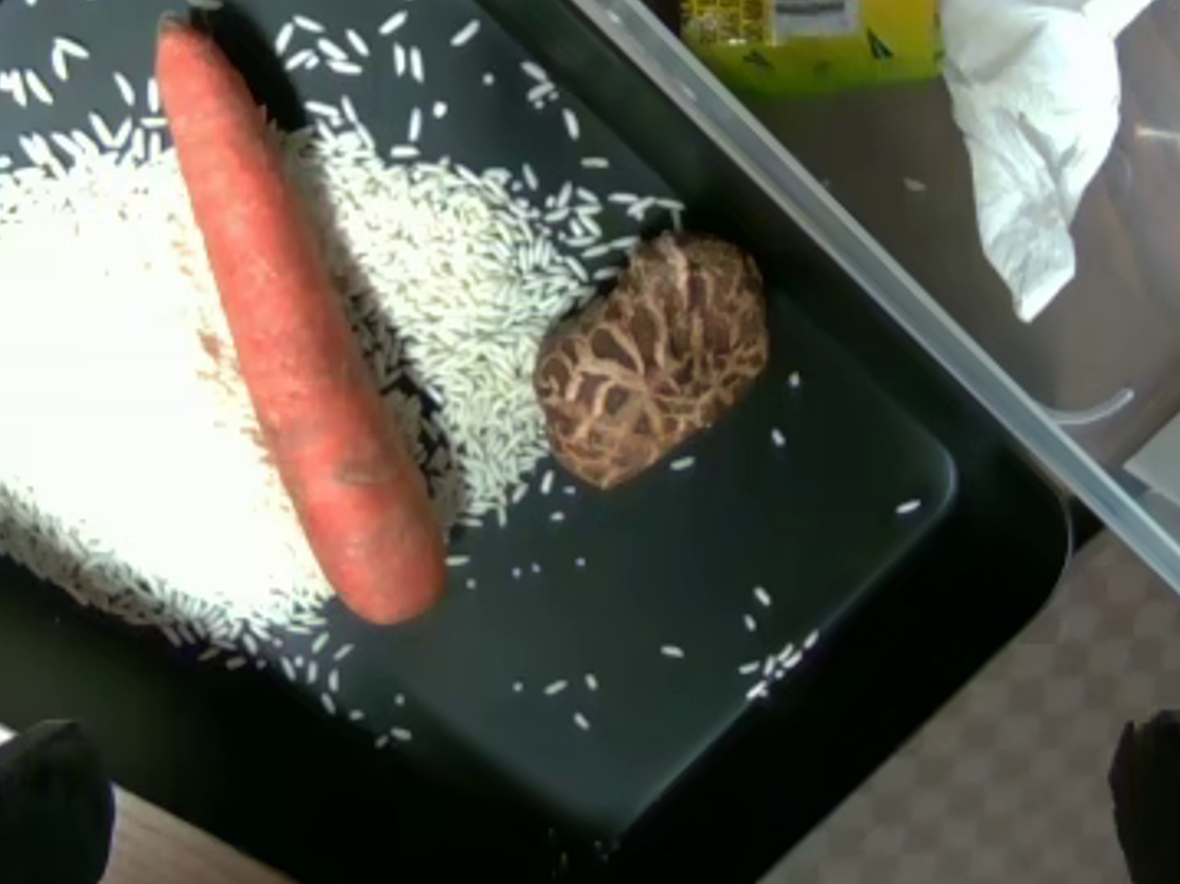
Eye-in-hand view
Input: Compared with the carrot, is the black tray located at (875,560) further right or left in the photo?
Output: right
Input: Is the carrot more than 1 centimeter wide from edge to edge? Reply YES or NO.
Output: YES
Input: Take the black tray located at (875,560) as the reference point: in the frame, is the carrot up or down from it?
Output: up
